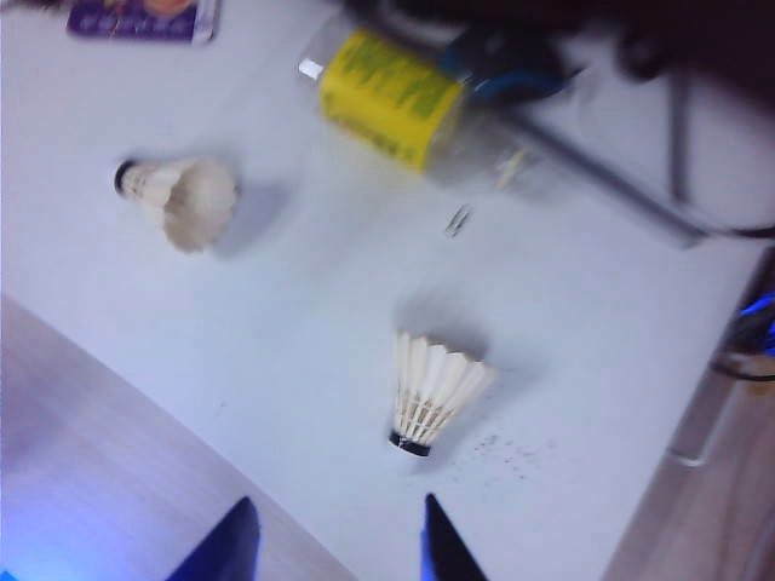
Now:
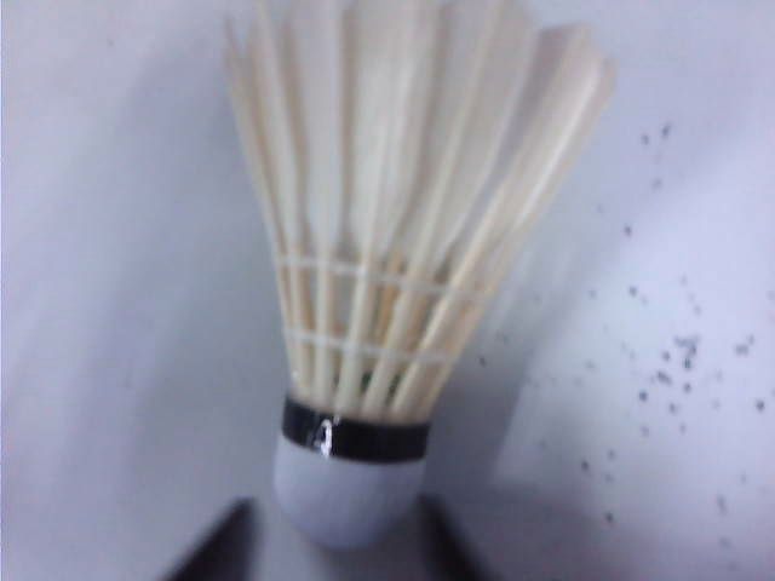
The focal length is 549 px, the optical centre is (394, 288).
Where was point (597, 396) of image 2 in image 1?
[464, 446]
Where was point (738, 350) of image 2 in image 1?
[507, 445]
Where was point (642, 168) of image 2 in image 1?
[501, 380]
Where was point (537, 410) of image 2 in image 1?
[445, 445]
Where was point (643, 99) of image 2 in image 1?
[509, 357]
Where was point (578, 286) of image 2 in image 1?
[469, 411]
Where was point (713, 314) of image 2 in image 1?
[504, 432]
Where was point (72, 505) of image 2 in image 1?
[290, 431]
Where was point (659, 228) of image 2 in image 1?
[499, 401]
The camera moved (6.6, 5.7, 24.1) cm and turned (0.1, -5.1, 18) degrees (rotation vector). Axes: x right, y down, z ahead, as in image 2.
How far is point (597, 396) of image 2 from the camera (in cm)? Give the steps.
Match in image 1: (464, 446)
Lens distortion: small
Without the rotation = (464, 446) rotated by (-0.1, 5.1, -18) degrees = (560, 412)
Disparity in x = 560 - 597 = -37 px
Pixels from centre = 560 - 394 = 166 px
Depth = (focal length * move right - pixels from centre * move ahead) / disparity = (549 * 6.6 - 166 * 24.1) / (-37) = (3623.4 - 4000.6) / (-37) = -377.2 / (-37) = 10.2 cm
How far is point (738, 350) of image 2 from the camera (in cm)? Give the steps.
Match in image 1: (507, 445)
Lens distortion: small
Without the rotation = (507, 445) rotated by (-0.1, 5.1, -18) degrees = (603, 399)
Disparity in x = 603 - 738 = -135 px
Pixels from centre = 603 - 394 = 209 px
Depth = (focal length * move right - pixels from centre * move ahead) / disparity = (549 * 6.6 - 209 * 24.1) / (-135) = (3623.4 - 5036.9) / (-135) = -1413.5 / (-135) = 10.5 cm
